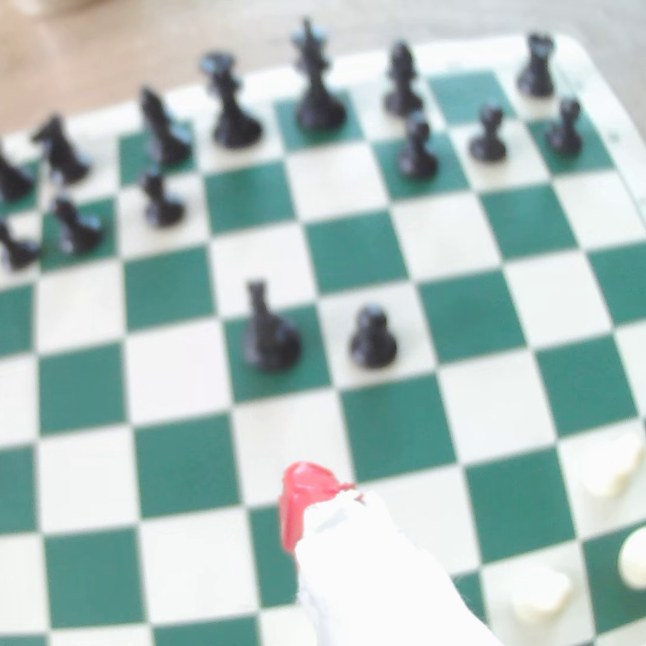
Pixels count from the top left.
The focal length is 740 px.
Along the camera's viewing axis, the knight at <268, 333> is 24cm out.
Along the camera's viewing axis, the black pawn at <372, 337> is 24cm out.
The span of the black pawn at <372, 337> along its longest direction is 2cm.
